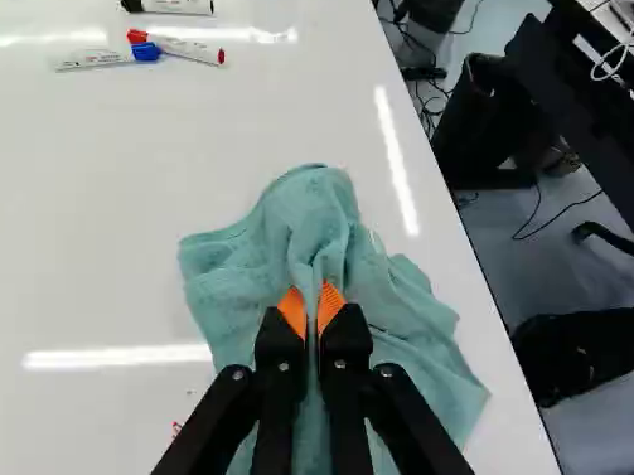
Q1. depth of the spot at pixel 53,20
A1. 369 millimetres

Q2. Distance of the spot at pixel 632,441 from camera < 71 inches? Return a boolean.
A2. true

